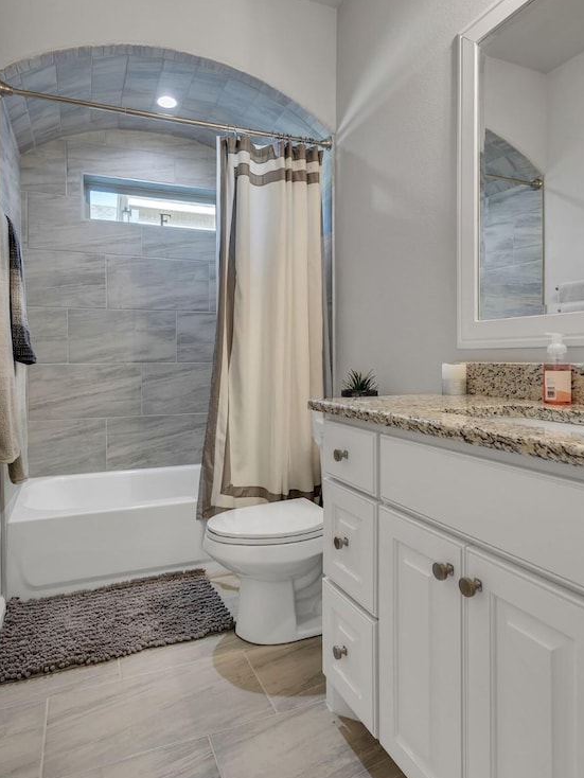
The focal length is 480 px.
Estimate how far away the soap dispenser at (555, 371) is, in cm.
117.3
